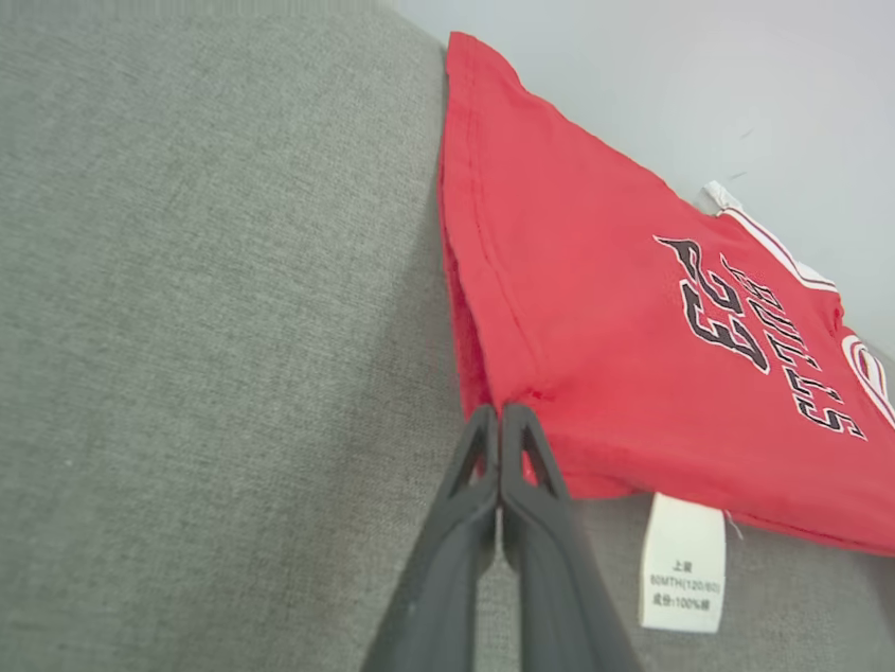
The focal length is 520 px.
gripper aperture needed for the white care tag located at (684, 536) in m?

0.02 m

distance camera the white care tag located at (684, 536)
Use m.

0.13 m

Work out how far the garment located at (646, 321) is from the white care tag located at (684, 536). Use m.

0.11 m

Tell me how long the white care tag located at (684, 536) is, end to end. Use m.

0.03 m

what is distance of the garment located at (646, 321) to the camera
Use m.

0.22 m

